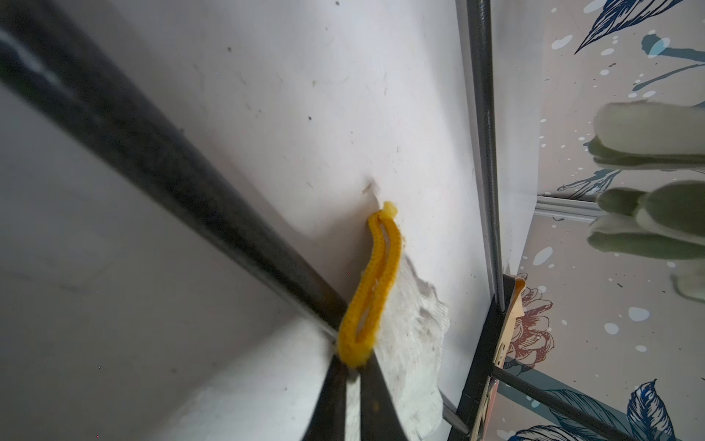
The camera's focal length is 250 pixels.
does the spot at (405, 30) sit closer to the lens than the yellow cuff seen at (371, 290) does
No.

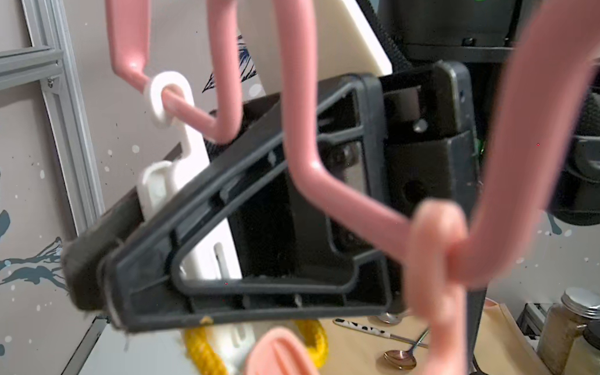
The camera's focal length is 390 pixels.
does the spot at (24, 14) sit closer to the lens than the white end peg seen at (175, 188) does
No.

